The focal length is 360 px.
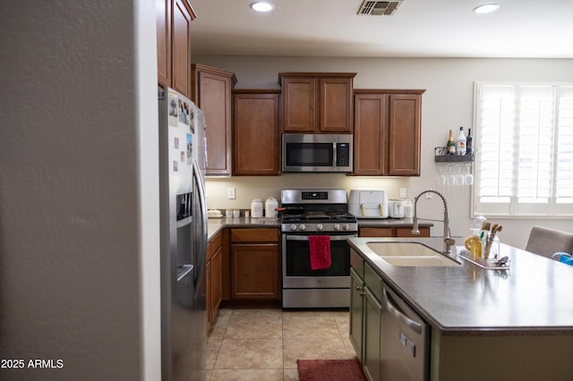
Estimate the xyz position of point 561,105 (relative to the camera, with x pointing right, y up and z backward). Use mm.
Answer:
(3163, 972, -4168)

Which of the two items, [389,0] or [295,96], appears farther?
[295,96]

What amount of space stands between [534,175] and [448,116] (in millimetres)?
1198

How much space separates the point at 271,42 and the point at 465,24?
5.93 feet

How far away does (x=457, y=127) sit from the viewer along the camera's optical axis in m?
4.20

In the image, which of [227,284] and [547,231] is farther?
[227,284]

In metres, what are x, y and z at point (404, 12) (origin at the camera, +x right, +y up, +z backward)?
(0.97, 1.48, -3.00)

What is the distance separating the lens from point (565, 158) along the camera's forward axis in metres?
4.17

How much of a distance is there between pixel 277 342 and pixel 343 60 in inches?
121

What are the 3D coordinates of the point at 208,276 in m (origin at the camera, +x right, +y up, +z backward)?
(-0.63, -0.69, -2.92)

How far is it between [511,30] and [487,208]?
6.34ft

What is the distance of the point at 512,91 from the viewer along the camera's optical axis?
4.17 m

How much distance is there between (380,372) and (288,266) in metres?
1.76

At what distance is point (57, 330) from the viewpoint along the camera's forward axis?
110 centimetres

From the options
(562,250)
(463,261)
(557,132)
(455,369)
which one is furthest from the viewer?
(557,132)

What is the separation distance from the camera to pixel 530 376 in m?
1.19

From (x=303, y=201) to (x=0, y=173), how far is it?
124 inches

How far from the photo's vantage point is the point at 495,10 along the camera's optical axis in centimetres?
295

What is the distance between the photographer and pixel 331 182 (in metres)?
4.18

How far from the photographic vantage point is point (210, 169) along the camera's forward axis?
3631 millimetres

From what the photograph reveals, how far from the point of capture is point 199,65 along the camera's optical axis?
3432mm

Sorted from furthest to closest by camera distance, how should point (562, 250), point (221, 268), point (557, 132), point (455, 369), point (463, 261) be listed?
1. point (557, 132)
2. point (221, 268)
3. point (562, 250)
4. point (463, 261)
5. point (455, 369)
